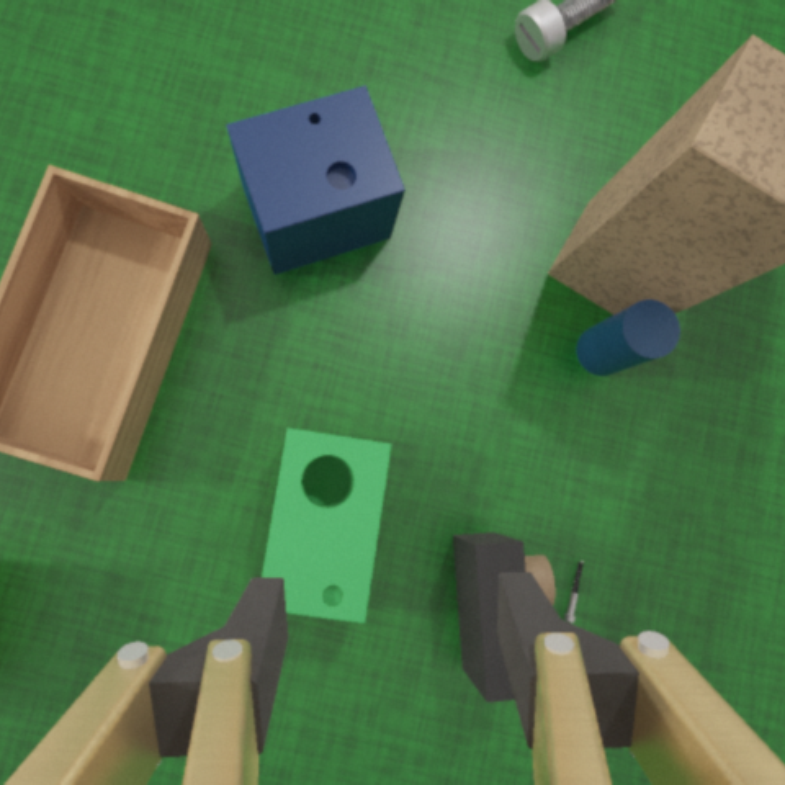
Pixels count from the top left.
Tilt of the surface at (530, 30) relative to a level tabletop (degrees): 88
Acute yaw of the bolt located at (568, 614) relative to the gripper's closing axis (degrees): 74
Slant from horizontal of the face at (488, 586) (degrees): 1
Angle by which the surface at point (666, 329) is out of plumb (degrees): 90
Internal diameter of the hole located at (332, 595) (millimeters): 10
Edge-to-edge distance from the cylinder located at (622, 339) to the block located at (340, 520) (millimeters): 128
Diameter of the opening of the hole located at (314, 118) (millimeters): 6
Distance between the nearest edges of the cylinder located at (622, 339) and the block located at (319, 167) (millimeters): 127
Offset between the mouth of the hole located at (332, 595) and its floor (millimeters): 4
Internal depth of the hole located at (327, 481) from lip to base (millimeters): 35
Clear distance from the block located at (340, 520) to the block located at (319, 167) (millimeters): 92
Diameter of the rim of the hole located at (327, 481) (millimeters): 26
